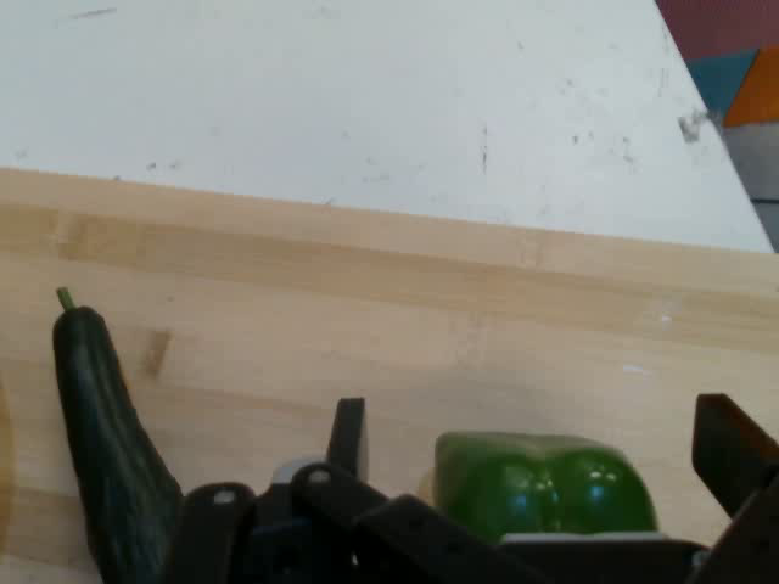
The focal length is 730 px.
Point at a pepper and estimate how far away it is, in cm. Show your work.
Pixel: (542, 486)
Edge pixels: (433, 486), (645, 486)
Span in the image = 645 - 433 = 212 px
Actual span ~ 5.6 cm
Depth = focal length * actual span / span in the image = 730 * 5.6 / 212 = 19.3 cm
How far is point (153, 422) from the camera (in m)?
0.283
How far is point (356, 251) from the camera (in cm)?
31.2
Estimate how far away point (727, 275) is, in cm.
29.3
